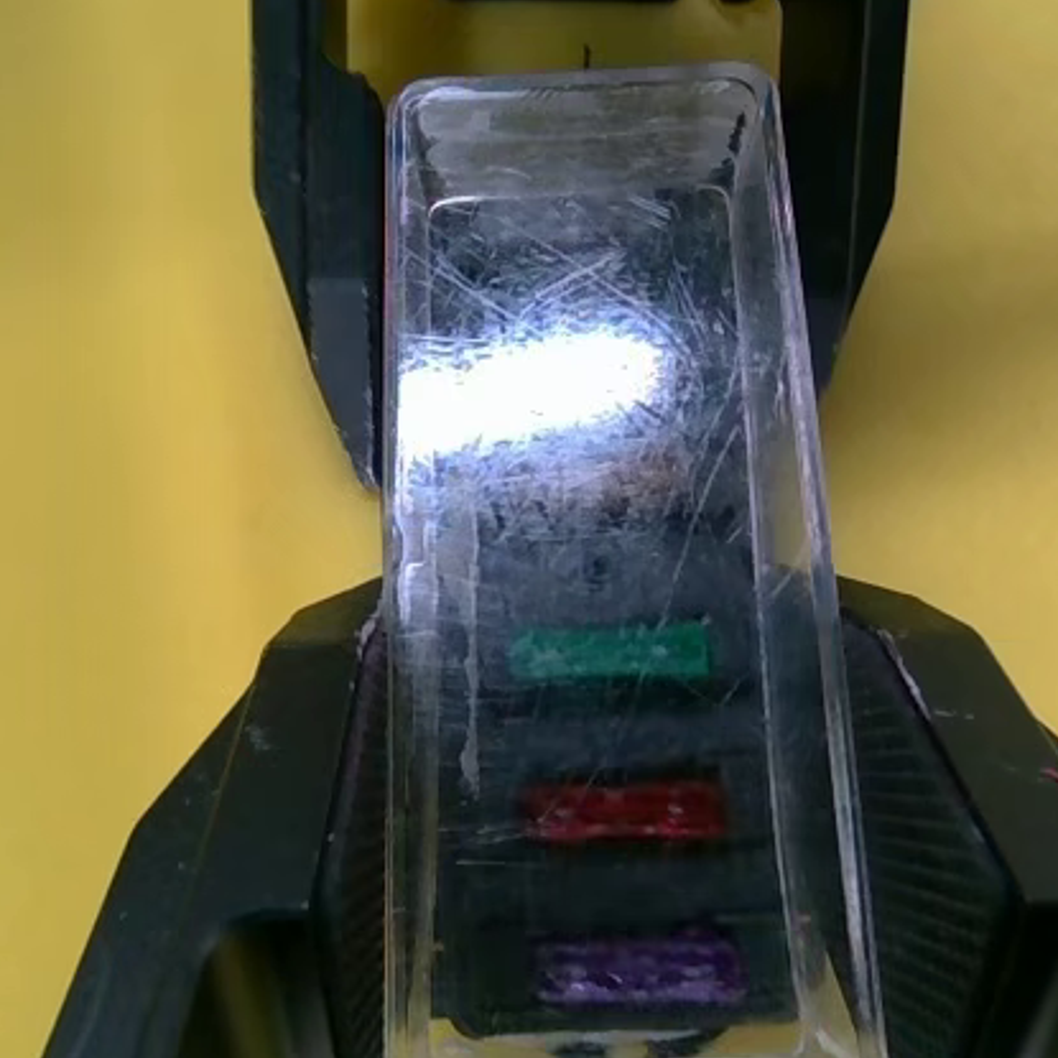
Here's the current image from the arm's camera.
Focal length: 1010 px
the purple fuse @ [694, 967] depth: 8.4 centimeters
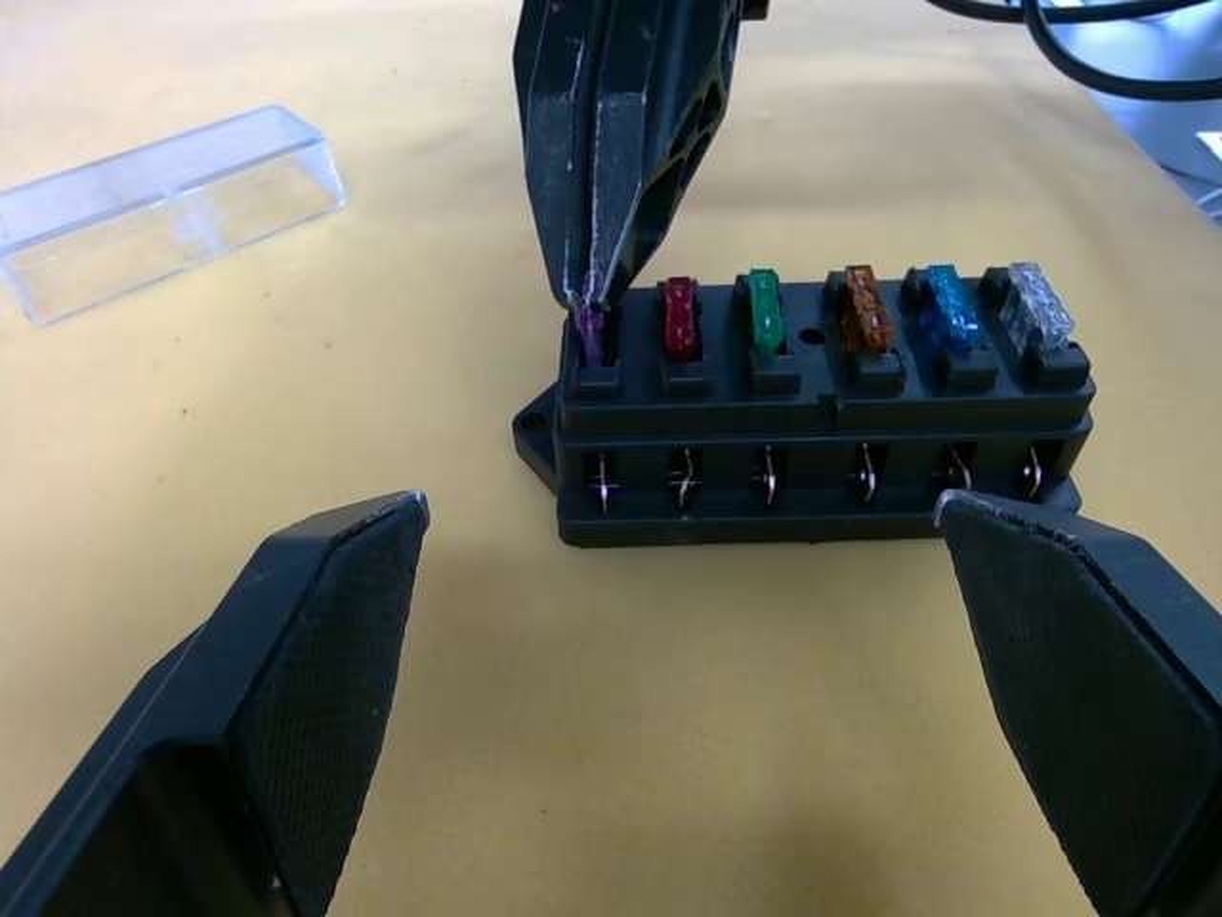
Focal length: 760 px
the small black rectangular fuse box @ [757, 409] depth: 12.7 centimeters
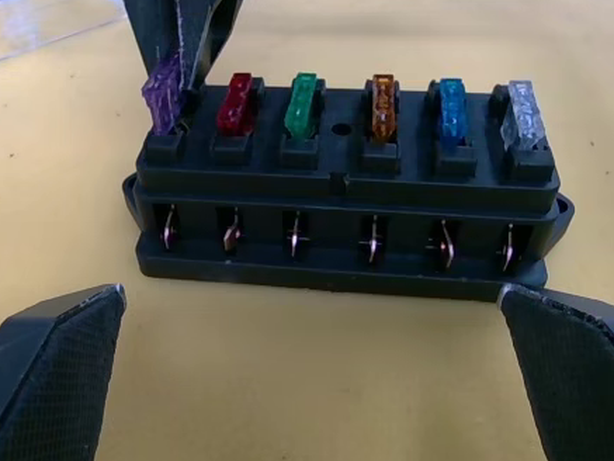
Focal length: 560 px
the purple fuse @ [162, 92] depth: 12.2 centimeters
